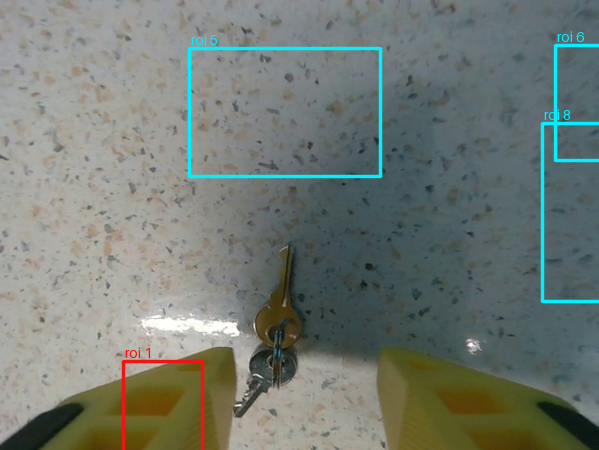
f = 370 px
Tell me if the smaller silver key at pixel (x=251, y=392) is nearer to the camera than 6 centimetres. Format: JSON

{"result": false}

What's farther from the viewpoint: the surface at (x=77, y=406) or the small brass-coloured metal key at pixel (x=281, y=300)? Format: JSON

{"result": "small brass-coloured metal key at pixel (x=281, y=300)"}

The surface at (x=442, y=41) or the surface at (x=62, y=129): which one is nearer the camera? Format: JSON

{"result": "surface at (x=442, y=41)"}

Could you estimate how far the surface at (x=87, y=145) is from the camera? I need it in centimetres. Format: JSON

{"result_cm": 10.7}

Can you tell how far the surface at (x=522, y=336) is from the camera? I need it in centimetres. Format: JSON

{"result_cm": 9.5}

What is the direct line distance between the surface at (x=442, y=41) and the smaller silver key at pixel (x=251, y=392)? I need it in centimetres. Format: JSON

{"result_cm": 10.9}

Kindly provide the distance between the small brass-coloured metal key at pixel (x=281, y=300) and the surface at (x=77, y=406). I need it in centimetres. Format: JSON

{"result_cm": 5.4}

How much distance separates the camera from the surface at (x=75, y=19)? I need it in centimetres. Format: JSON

{"result_cm": 9.9}

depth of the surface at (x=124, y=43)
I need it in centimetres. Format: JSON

{"result_cm": 9.8}

